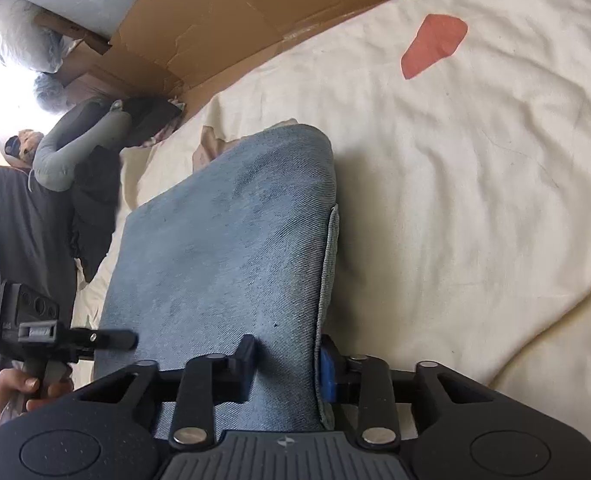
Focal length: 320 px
more distant: pixel (91,144) or pixel (244,199): Pixel (91,144).
pixel (368,171) distance from lens: 0.205 metres.
estimated 3D distance, pixel (180,154) to pixel (456,288): 0.416 metres.
